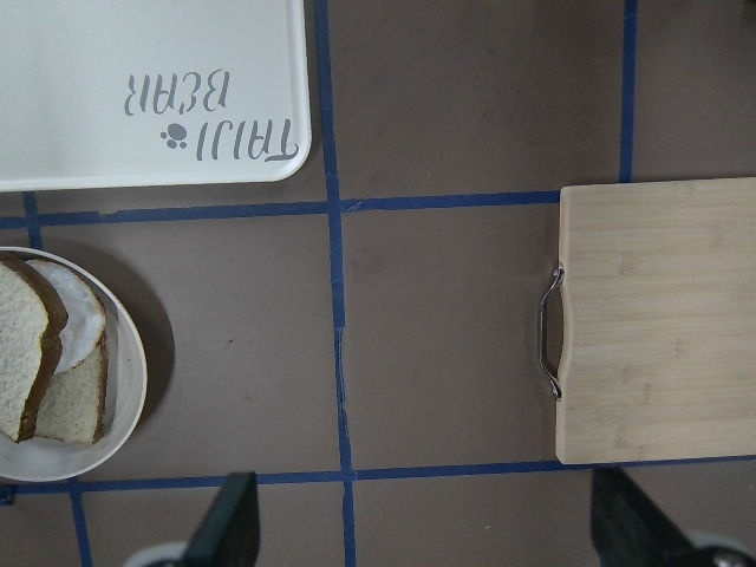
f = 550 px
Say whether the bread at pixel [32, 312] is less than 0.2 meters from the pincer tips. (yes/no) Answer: No.
